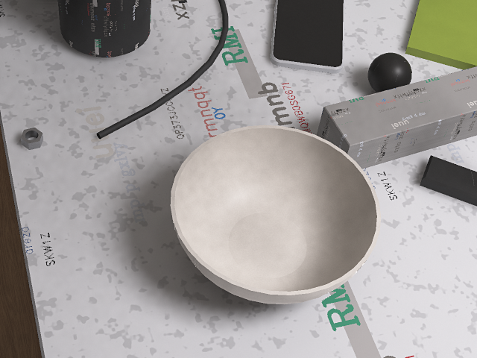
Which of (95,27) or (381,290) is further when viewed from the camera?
(95,27)

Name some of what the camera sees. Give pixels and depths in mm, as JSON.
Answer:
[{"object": "nut", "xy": [30, 134], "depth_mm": 734}]

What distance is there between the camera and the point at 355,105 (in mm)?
743

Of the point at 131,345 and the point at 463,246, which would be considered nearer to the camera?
the point at 131,345

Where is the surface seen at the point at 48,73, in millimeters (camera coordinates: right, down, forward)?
(-171, -95, 786)

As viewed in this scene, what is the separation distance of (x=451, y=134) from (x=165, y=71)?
26.2 centimetres

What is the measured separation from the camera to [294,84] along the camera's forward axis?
0.807 meters

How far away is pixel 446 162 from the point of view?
0.749 meters

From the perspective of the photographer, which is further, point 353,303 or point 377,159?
point 377,159

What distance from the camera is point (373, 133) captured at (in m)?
0.724

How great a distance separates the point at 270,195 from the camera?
28.06 inches

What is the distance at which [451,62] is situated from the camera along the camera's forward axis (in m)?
0.840

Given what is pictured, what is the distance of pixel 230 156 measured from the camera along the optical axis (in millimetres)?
699

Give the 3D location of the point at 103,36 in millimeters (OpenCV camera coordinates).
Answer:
(-120, -126, 778)

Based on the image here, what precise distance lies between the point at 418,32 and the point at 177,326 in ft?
1.308

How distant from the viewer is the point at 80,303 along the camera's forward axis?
643 millimetres

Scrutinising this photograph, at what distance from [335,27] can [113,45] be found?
8.57 inches

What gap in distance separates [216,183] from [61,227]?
0.126 meters
